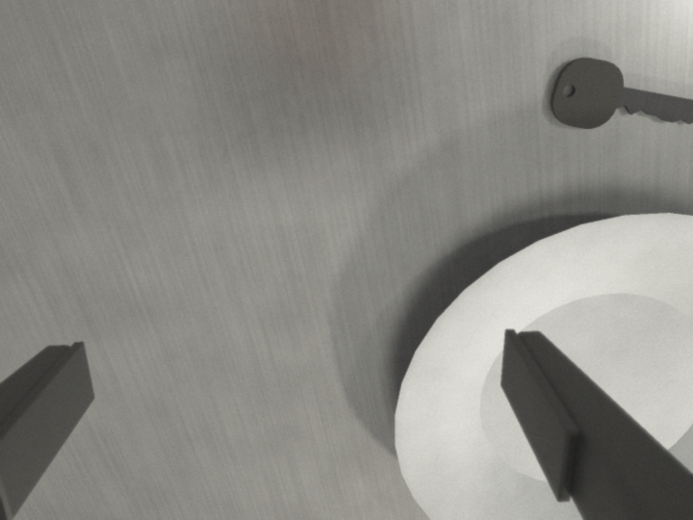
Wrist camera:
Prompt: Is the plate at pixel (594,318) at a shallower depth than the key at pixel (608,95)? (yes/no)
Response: no

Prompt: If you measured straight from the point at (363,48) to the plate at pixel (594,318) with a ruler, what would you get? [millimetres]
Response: 134 millimeters

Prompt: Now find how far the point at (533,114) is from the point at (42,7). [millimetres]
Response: 159 millimeters

